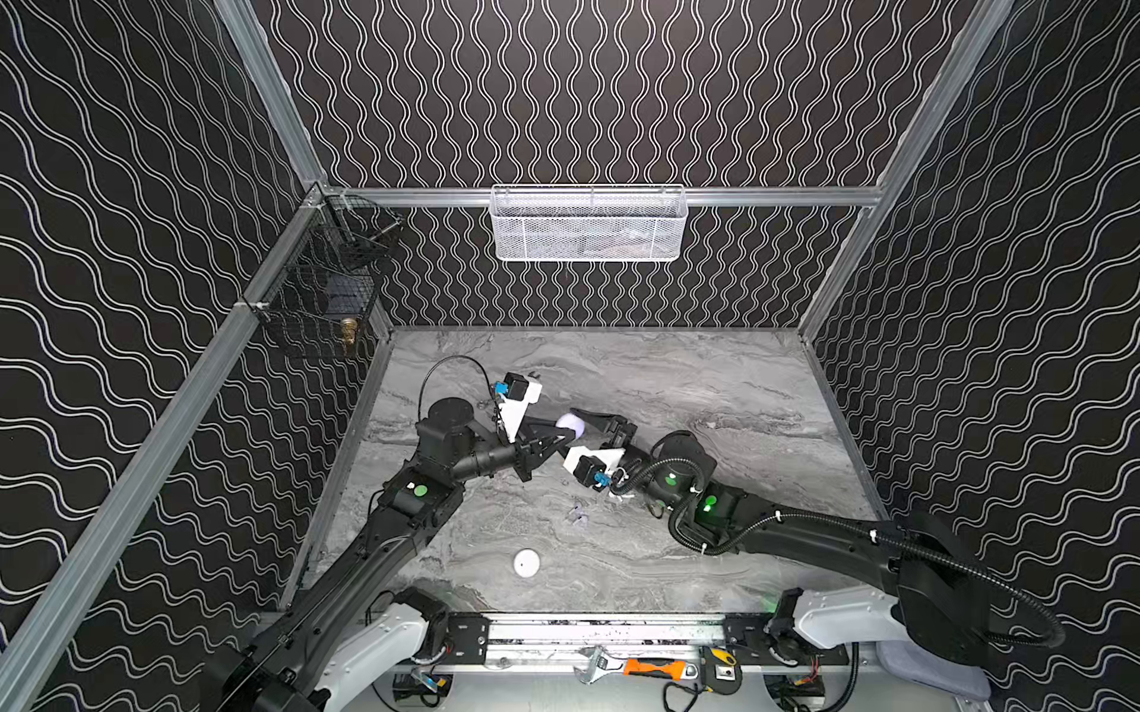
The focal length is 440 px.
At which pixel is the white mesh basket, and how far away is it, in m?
(626, 228), 0.965 m
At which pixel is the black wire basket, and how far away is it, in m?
(323, 289), 0.931 m
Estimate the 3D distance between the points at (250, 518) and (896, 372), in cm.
124.8
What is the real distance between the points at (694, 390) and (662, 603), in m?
0.50
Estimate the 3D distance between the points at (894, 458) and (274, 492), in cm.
122.5
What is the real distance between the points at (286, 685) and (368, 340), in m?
0.93
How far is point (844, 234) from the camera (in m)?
1.03
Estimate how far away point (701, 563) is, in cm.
84.8
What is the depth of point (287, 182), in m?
0.86
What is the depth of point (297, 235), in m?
0.84
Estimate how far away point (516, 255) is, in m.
0.92
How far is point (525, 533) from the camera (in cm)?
87.9
